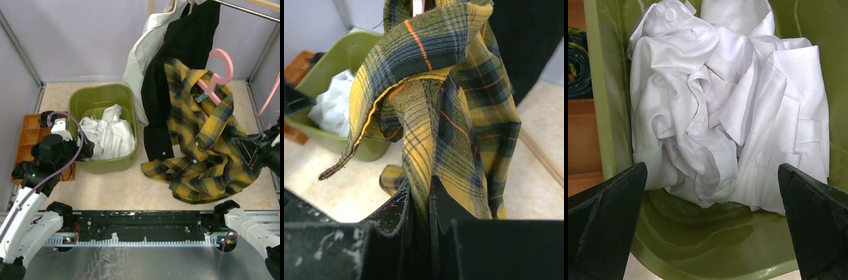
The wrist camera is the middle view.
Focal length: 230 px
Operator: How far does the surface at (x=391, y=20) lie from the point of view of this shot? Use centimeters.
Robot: 19.6 cm
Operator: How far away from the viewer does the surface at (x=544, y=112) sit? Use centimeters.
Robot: 69.6 cm
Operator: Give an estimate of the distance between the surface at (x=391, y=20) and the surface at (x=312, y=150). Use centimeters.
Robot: 62.8 cm
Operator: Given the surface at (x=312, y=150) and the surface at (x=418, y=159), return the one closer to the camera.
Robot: the surface at (x=418, y=159)
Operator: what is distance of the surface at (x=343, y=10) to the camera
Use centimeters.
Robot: 104.3 cm
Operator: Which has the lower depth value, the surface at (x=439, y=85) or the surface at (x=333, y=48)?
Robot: the surface at (x=439, y=85)
